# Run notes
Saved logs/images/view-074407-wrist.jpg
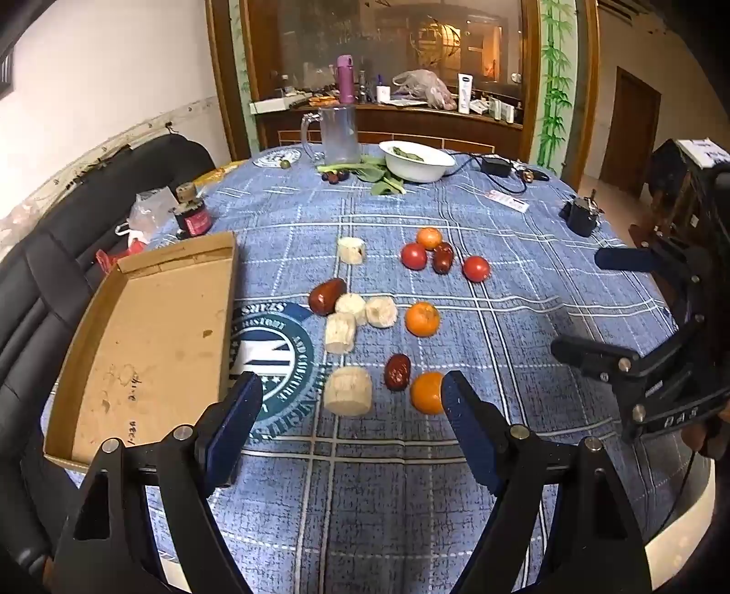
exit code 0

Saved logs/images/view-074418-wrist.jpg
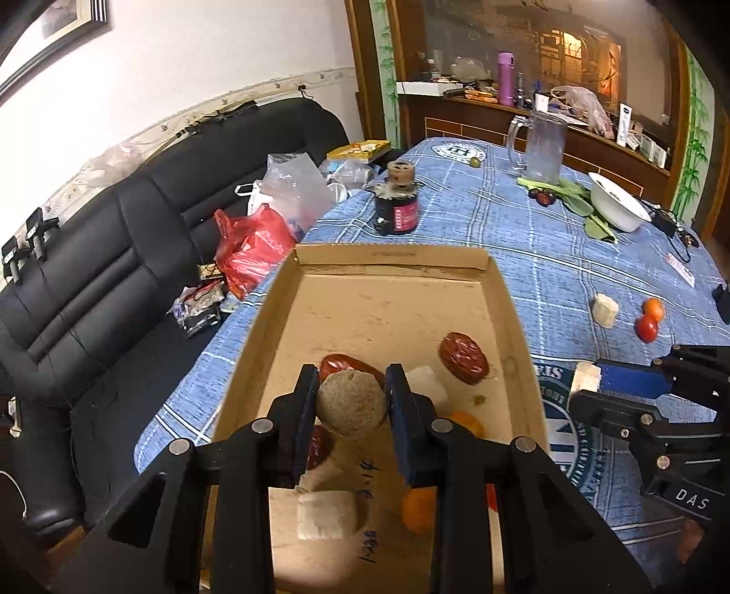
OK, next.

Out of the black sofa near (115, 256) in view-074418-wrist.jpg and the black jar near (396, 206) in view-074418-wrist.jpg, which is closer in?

That's the black jar.

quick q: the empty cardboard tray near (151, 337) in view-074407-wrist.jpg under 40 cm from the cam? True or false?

True.

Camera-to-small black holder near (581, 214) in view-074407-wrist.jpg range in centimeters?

The depth is 35.6 cm.

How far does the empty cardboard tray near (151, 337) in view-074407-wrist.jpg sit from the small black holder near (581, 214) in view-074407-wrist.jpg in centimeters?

Roughly 66.8 cm.

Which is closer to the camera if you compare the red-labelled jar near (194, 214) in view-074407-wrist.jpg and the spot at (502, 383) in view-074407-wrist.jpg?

Looks like the spot at (502, 383) in view-074407-wrist.jpg.

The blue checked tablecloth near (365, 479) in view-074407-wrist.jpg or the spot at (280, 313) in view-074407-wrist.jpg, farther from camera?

It would be the spot at (280, 313) in view-074407-wrist.jpg.

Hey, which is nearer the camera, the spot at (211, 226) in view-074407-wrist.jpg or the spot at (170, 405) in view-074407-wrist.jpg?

The spot at (170, 405) in view-074407-wrist.jpg, I think.

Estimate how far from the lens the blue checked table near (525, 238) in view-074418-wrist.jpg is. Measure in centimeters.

About 31.5 cm from the camera.

